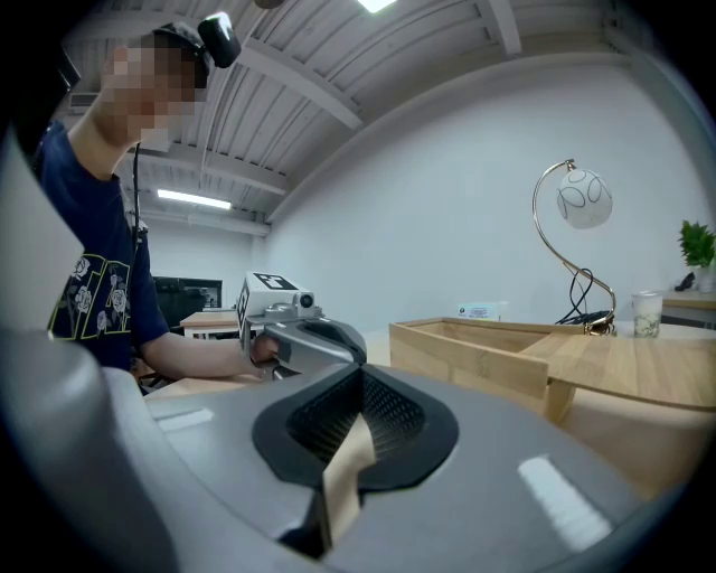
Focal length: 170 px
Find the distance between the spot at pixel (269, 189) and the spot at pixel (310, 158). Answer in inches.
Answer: Estimated: 34.7in.
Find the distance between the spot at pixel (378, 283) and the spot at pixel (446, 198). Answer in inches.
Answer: Estimated: 33.5in.
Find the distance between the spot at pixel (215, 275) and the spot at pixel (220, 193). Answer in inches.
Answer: Estimated: 70.1in.
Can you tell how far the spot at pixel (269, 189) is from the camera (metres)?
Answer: Maybe 2.403m.
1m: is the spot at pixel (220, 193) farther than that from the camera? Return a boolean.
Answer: True
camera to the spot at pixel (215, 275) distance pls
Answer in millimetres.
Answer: The spot at pixel (215, 275) sits about 3103mm away.
